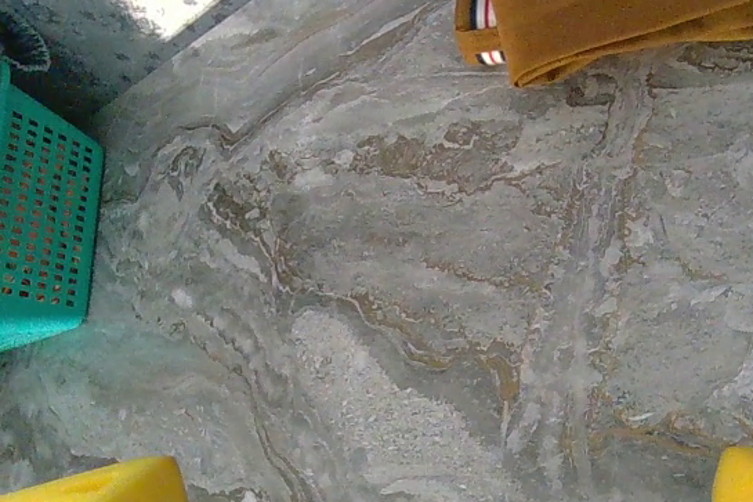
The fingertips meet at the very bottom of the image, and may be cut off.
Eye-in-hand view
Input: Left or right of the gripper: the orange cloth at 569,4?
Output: To bring the tool in line with the orange cloth at 569,4, nudge it right.
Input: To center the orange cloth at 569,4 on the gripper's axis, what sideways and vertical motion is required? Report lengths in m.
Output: To line the gripper up with the orange cloth at 569,4 in its own frame, it should move 0.055 m to the right and 0.079 m up.
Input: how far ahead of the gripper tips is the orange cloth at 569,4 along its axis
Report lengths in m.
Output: Along the gripper's pointing direction, the orange cloth at 569,4 lies ahead of the fingertips by 0.196 m.
